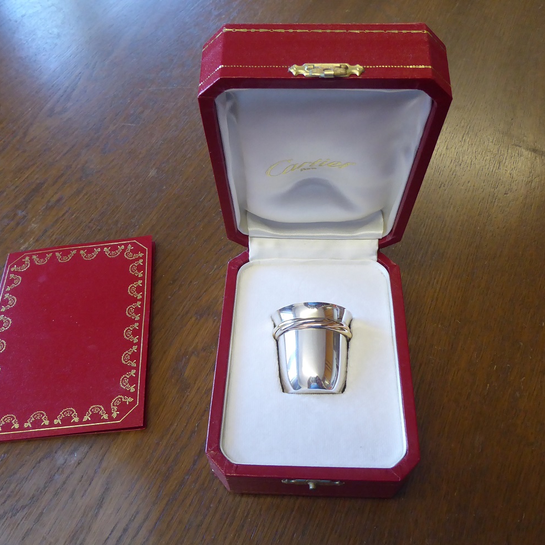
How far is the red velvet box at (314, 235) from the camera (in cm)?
22.3
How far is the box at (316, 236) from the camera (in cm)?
22.3
